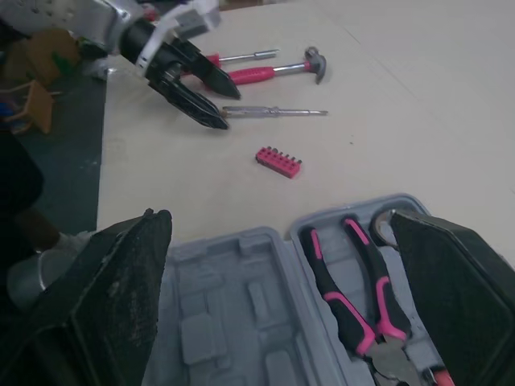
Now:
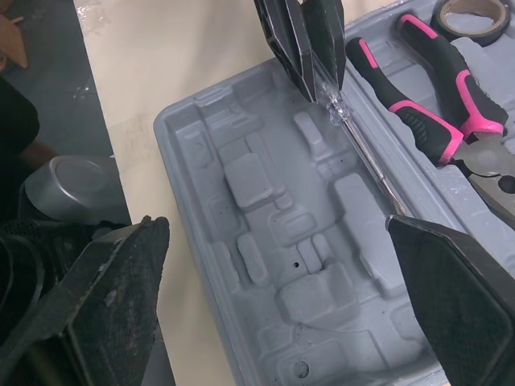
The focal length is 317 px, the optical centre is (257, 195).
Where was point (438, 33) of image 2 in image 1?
[370, 239]
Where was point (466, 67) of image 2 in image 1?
[386, 274]
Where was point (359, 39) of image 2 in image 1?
[312, 229]
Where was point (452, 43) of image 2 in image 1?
[380, 250]
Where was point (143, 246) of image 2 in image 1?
on the gripper
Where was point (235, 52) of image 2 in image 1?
[220, 209]
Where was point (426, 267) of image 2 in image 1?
on the gripper
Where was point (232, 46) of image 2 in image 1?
[219, 203]
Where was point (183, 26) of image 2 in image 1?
[185, 175]
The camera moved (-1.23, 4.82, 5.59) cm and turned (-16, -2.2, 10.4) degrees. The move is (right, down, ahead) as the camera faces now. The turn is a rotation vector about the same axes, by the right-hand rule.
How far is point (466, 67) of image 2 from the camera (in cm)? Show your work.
Match in image 1: (386, 274)
Lens distortion: small
With the camera's turn undone = (386, 274) rotated by (16, 2.2, -10.4) degrees = (402, 159)
Shift in y = 159 − 67 = 92 px
Pixels from centre = 159 − 195 = -36 px
Depth = (focal length × move down − pixels from centre × move ahead) ÷ shift = (317 × 4.82 − (-36) × 5.59) ÷ 92 = (1527.94 − (-201.24)) ÷ 92 = 1729.18 ÷ 92 = 18.8 cm
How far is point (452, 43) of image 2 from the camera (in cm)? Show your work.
Match in image 1: (380, 250)
Lens distortion: small
With the camera's turn undone = (380, 250) rotated by (16, 2.2, -10.4) degrees = (394, 137)
Shift in y = 137 − 43 = 94 px
Pixels from centre = 137 − 195 = -58 px
Depth = (focal length × move down − pixels from centre × move ahead) ÷ shift = (317 × 4.82 − (-58) × 5.59) ÷ 94 = (1527.94 − (-324.22)) ÷ 94 = 1852.16 ÷ 94 = 19.7 cm
